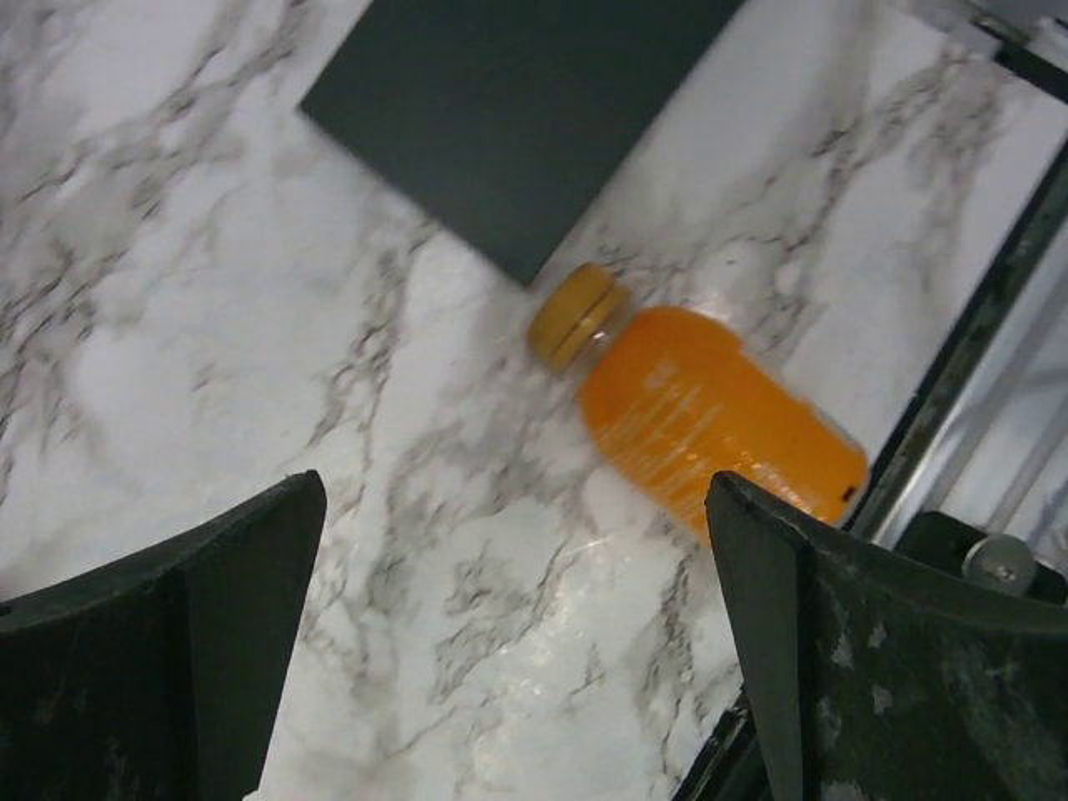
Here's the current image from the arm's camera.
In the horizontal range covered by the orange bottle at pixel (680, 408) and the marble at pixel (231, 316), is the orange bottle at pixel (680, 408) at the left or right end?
right
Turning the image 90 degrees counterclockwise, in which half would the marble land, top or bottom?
bottom
